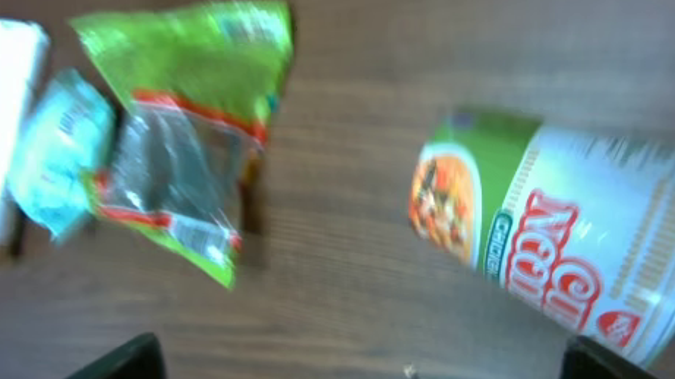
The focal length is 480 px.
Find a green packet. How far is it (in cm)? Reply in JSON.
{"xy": [191, 62], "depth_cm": 28.7}
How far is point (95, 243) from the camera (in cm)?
39.1
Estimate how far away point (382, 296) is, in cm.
28.7
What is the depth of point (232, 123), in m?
0.294
